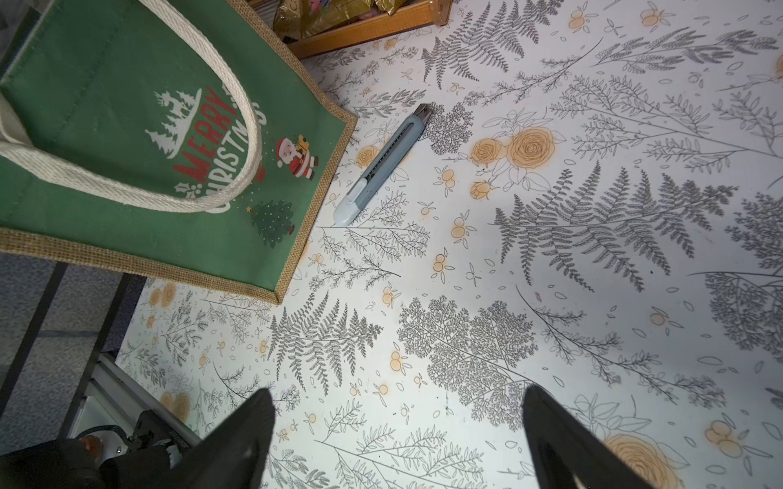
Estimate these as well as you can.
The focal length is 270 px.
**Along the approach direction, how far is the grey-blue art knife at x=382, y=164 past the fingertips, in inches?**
10.3 inches

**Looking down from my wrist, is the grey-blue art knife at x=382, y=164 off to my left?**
Yes

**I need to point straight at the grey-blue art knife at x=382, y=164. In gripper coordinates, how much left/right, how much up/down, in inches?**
Left 0.7 inches; up 1.0 inches

